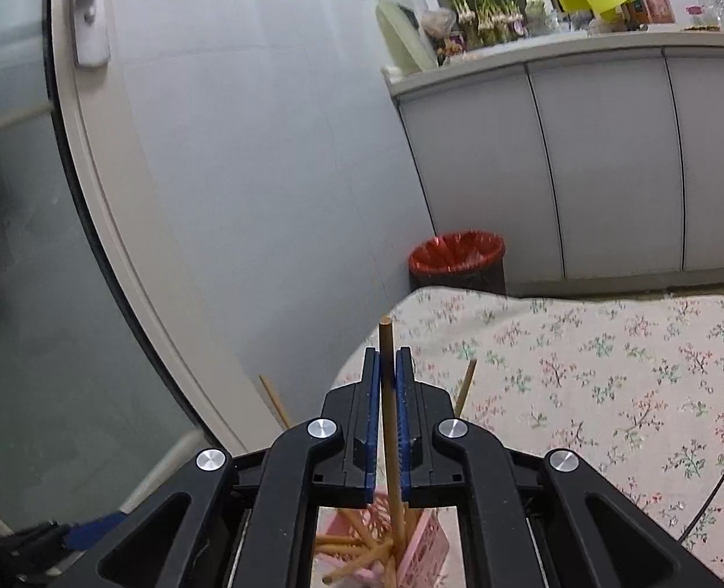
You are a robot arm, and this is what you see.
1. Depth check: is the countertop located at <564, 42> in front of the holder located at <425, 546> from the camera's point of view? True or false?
false
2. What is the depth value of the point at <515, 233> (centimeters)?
~97.7cm
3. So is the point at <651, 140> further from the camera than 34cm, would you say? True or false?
true
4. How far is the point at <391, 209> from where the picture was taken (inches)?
~35.9in
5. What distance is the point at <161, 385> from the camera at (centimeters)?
~31.8cm
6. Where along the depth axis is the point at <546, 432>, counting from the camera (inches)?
~13.2in
